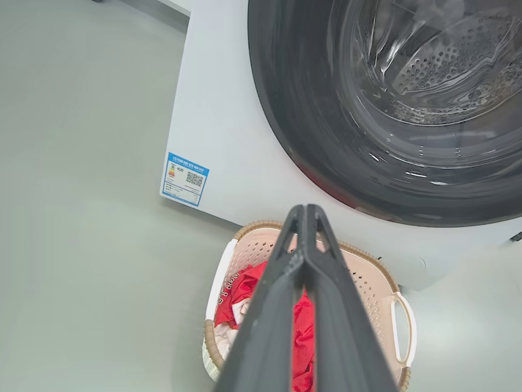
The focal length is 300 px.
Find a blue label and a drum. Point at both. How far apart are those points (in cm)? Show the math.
Blue label: at (185, 178), depth ≈ 52.3 cm
Drum: at (460, 57), depth ≈ 36.0 cm
Difference across the image ≈ 42.2 cm
Depth difference = 52.3 − 36.0 = 16.3 cm
Distance = √(difference across the image² + depth difference²) = √(42.2² + 16.3²) = 45.2 cm
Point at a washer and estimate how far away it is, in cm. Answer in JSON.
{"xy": [215, 112], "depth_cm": 42.1}
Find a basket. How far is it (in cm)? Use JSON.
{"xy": [376, 276], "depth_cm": 53.1}
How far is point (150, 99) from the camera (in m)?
0.737
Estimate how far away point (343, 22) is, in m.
0.325
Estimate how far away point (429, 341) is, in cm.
68.9
